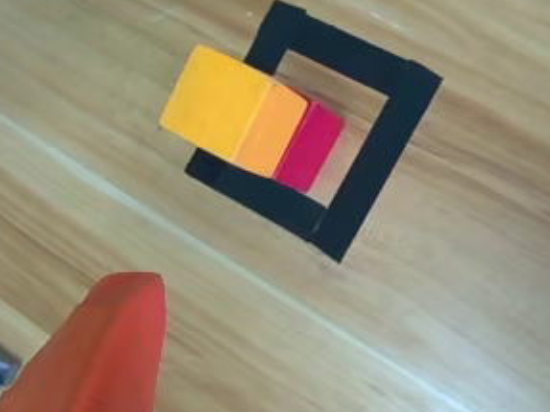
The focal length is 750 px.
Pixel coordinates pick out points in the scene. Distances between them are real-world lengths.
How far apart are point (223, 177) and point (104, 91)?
9.3cm

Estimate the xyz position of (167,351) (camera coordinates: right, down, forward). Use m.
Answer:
(-0.056, 0.077, 0.400)

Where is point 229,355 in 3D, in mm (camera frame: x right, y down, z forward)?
(-23, 77, 385)

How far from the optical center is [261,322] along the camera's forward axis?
38.0 cm

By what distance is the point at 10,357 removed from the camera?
0.441 metres

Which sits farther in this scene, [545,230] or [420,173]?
[420,173]

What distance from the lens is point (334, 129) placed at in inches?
14.53

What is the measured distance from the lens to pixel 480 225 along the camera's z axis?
1.121ft

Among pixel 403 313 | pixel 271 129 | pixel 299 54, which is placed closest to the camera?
pixel 271 129

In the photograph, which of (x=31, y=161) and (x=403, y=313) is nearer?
(x=403, y=313)

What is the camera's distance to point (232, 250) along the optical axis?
0.392 metres

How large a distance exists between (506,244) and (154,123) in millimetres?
202

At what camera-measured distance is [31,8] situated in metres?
0.469

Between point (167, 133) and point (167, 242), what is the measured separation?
0.059m

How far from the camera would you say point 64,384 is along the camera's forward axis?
0.343 feet

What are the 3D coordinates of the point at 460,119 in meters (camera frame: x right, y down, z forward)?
(0.088, -0.041, 0.353)

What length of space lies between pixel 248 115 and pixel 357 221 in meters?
0.089

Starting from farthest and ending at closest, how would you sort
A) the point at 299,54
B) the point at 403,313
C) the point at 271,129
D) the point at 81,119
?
the point at 81,119 → the point at 299,54 → the point at 403,313 → the point at 271,129

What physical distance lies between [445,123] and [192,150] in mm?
137

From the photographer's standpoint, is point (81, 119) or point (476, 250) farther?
point (81, 119)

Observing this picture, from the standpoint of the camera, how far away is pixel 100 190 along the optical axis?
0.431m

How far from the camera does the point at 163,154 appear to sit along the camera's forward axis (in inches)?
16.43

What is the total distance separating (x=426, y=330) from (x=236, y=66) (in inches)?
5.79
